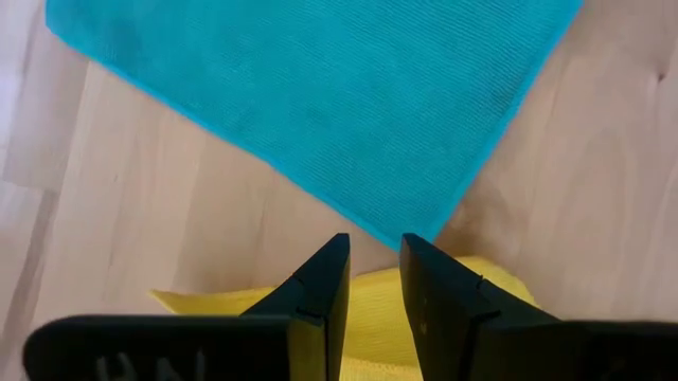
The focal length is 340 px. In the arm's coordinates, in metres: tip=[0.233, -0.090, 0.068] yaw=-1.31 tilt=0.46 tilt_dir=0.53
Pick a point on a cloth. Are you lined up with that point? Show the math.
Cloth: at (379, 352)
Where the gripper would land: (380, 241)
Offset right in the image ~ -0.001 m
Offset up in the image ~ -0.057 m
Image right, in the arm's axes = (cos(yaw), sin(yaw)) = (cos(-1.31), sin(-1.31)) = (0.258, -0.966)
Image up, in the arm's axes = (-sin(yaw), cos(yaw)) = (0.966, 0.258)
Move = offset right * image right + offset up * image up = -0.001 * (0.258, -0.966) + (-0.057) * (0.966, 0.258) = (-0.055, -0.014) m
Target = tip + move = (0.233, -0.090) + (-0.055, -0.014) = (0.178, -0.104) m
Distance to move = sqrt((-0.055)**2 + (-0.014)**2) = 0.057 m
Lined up (within 0.02 m)? 0.057 >= 0.02, so no
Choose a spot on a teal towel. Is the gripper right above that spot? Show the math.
Teal towel: at (366, 90)
Where the gripper would land: (380, 241)
Offset right in the image ~ -0.007 m
Offset up in the image ~ 0.083 m
Image right, in the arm's axes = (cos(yaw), sin(yaw)) = (cos(-1.31), sin(-1.31)) = (0.258, -0.966)
Image up, in the arm's axes = (-sin(yaw), cos(yaw)) = (0.966, 0.258)
Move = offset right * image right + offset up * image up = -0.007 * (0.258, -0.966) + 0.083 * (0.966, 0.258) = (0.078, 0.028) m
Target = tip + move = (0.233, -0.090) + (0.078, 0.028) = (0.311, -0.062) m
Distance to move = sqrt(0.078**2 + 0.028**2) = 0.083 m
Lined up (within 0.02 m)? 0.083 >= 0.02, so no
